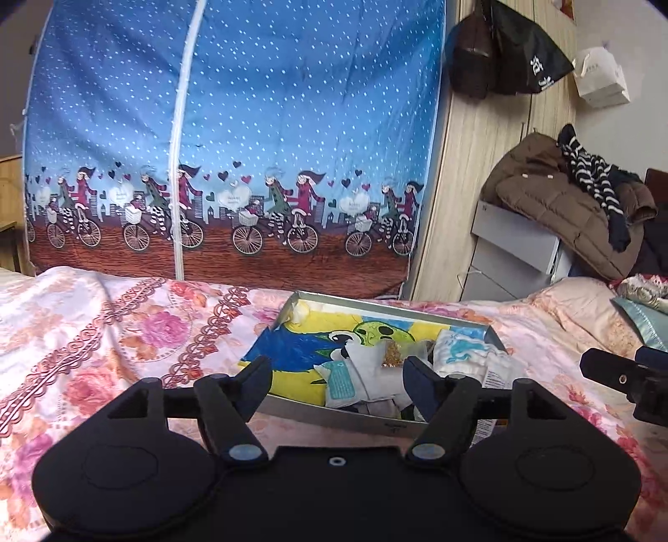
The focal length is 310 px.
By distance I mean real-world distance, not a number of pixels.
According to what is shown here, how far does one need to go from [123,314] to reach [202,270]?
58.7 centimetres

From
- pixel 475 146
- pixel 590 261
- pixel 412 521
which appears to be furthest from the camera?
pixel 475 146

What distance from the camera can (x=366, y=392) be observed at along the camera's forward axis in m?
0.33

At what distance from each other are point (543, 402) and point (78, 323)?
567 mm

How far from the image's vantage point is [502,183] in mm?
890

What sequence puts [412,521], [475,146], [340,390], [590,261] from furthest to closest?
[475,146], [590,261], [340,390], [412,521]

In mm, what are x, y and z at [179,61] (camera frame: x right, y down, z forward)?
(-499, -715, 699)

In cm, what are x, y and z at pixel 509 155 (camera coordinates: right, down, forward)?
(67.6, -51.7, 101.0)

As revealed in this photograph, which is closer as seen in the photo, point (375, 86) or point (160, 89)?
point (160, 89)

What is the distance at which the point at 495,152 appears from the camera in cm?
102.4

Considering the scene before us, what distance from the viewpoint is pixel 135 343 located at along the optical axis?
383 mm

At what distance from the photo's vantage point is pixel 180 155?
83.1 cm

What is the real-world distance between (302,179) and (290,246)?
0.749ft

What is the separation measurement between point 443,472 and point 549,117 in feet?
4.94

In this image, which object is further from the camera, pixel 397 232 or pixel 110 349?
pixel 397 232

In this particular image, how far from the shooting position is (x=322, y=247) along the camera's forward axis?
3.483ft

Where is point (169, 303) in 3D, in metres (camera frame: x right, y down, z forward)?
(-0.297, 0.029, 0.496)

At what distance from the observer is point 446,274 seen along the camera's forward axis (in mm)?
1212

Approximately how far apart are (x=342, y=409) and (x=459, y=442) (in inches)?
11.01

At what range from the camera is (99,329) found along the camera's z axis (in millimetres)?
380

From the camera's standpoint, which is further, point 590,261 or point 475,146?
point 475,146

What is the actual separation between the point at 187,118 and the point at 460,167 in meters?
0.97

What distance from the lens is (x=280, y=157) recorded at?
0.91m
